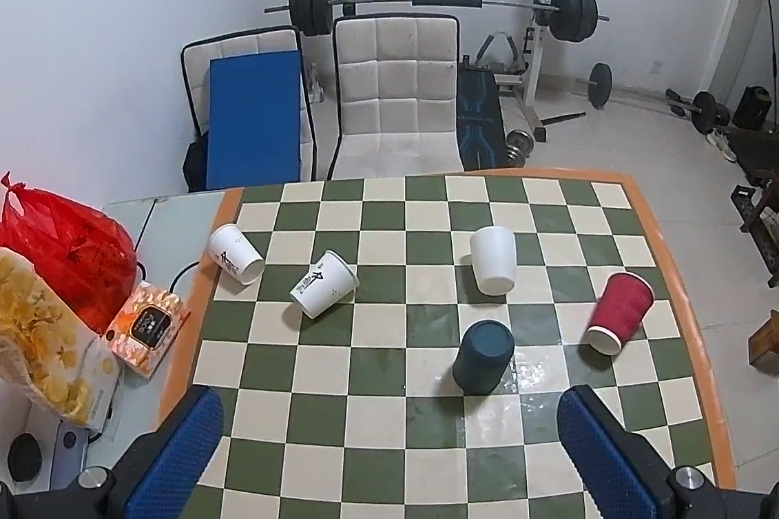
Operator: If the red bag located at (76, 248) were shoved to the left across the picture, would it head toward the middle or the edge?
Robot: the edge
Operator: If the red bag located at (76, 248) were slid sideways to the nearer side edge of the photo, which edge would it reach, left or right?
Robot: left
